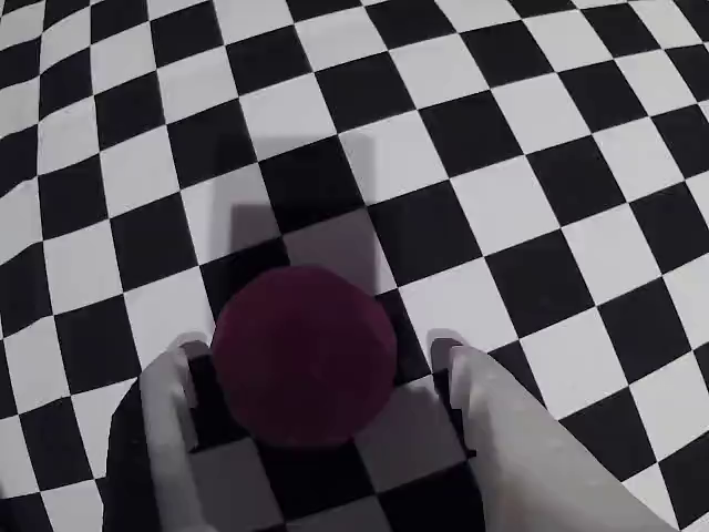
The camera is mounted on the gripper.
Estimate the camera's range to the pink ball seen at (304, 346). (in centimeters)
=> 9.9
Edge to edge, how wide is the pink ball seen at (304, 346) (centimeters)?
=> 3.3
